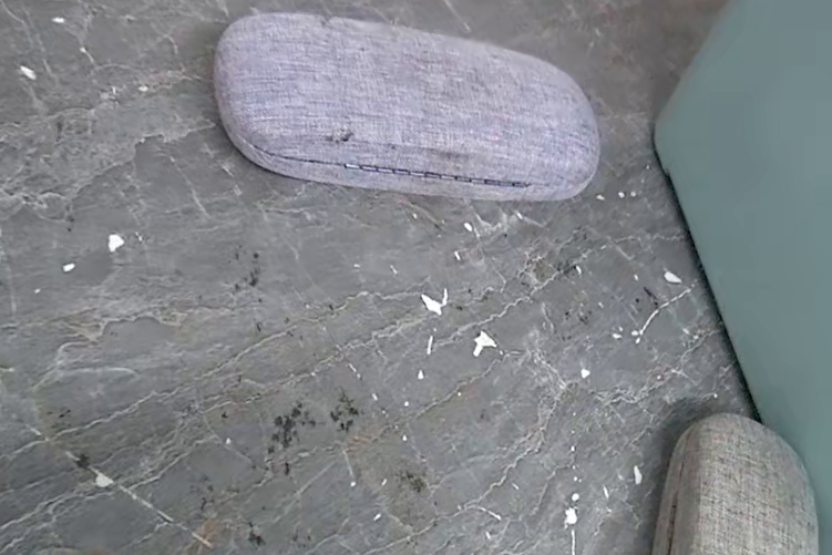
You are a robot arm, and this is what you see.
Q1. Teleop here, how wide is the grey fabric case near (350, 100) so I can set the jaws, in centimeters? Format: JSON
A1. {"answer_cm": 6.2}

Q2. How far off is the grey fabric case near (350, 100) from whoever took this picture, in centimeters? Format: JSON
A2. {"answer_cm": 27.3}

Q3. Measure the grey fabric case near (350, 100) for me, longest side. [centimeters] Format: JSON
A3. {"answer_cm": 15.4}

